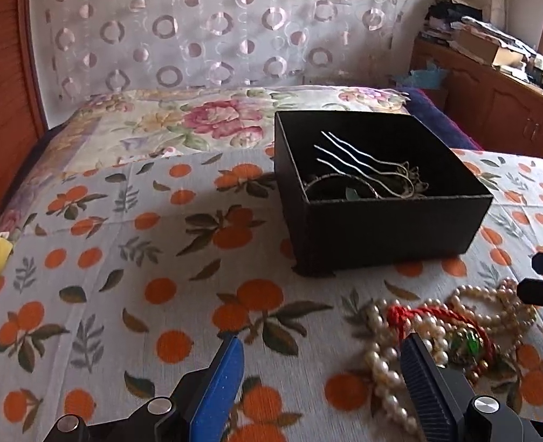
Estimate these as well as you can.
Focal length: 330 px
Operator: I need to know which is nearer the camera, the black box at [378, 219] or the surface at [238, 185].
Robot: The black box at [378, 219].
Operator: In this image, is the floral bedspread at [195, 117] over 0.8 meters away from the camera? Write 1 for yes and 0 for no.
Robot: 1
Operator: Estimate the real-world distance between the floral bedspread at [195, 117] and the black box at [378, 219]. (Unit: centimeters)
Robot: Around 101.8 centimeters.
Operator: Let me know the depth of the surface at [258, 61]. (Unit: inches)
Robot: Around 74.7 inches.
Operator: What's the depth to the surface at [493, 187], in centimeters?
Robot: Around 29.4 centimeters.
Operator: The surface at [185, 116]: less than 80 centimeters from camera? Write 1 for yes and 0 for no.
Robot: 0
